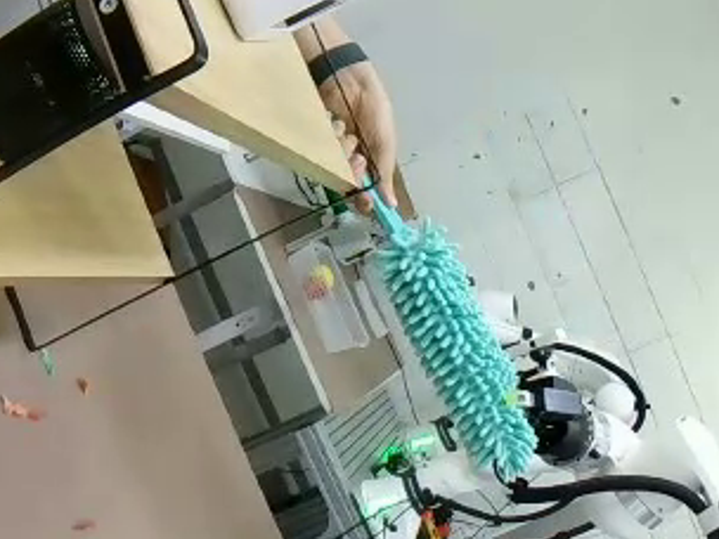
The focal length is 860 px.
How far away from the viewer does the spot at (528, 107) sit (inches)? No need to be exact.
137 in
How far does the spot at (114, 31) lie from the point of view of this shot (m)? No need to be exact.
0.31 m
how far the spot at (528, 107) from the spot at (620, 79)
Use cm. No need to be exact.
41 cm
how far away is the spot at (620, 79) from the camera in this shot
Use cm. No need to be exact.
343 cm
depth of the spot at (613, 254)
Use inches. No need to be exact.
134 in
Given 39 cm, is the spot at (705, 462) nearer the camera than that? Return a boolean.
false
